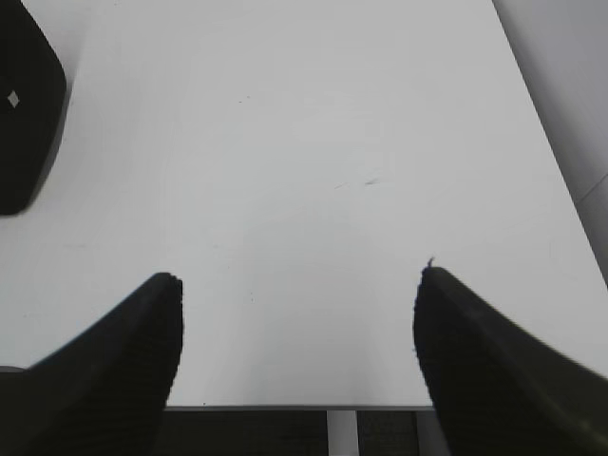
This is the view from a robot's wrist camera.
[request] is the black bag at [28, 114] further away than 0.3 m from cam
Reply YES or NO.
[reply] YES
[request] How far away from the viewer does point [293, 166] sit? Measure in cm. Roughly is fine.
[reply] Roughly 41 cm
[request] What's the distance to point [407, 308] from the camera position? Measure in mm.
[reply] Roughly 350 mm
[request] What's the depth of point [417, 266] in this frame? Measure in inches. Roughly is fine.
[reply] Roughly 15 in
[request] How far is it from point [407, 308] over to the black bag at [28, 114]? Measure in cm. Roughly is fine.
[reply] Roughly 33 cm
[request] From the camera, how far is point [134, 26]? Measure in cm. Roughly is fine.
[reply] Roughly 50 cm
